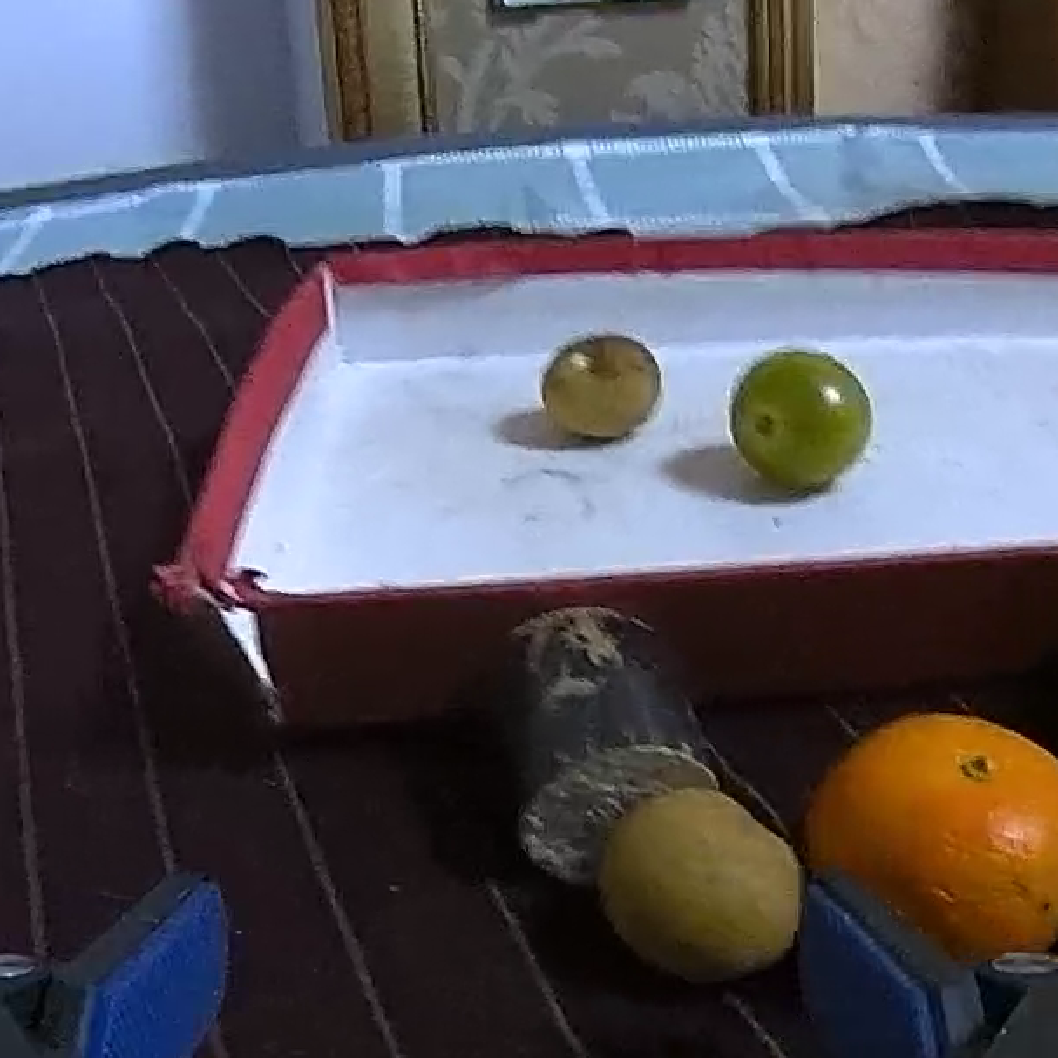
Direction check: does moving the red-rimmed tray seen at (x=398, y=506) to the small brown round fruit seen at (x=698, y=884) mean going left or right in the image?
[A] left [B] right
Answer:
B
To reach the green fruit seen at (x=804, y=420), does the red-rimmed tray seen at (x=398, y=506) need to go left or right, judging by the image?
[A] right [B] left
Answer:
A
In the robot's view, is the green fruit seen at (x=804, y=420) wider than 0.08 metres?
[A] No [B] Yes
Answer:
A
